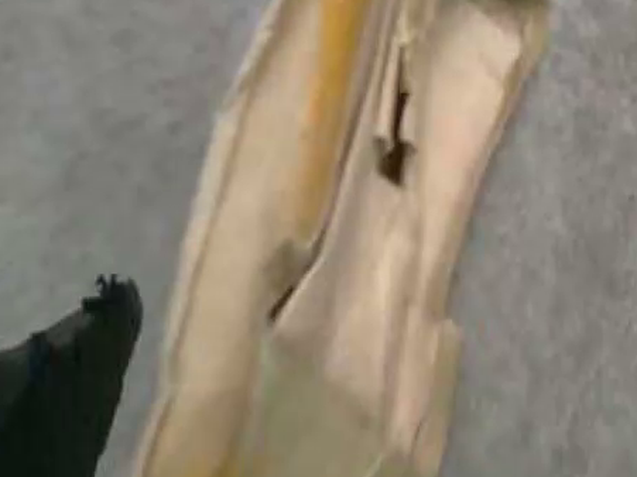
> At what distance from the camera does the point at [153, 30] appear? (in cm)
Around 26.1 centimetres
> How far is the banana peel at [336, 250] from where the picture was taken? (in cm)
Around 19.3 centimetres
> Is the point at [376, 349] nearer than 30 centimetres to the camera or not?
Yes
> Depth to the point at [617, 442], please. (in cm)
Around 19.7 centimetres
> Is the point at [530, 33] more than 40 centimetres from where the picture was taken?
No
